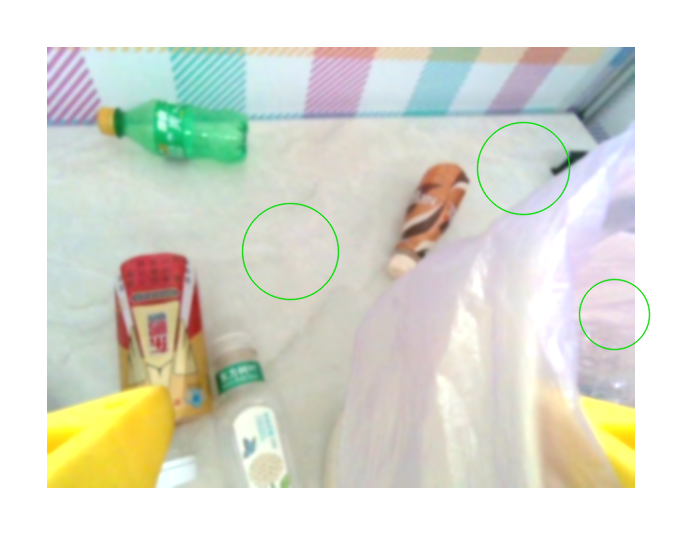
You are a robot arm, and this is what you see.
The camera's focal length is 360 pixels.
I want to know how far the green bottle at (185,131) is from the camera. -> approximately 0.399 metres
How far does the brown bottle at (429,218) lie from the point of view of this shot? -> approximately 0.425 metres
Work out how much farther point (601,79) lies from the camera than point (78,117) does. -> approximately 0.240 metres
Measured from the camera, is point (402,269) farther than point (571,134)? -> nope
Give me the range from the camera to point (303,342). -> approximately 0.373 metres
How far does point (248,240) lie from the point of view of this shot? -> approximately 0.413 metres
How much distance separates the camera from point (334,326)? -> approximately 0.389 metres
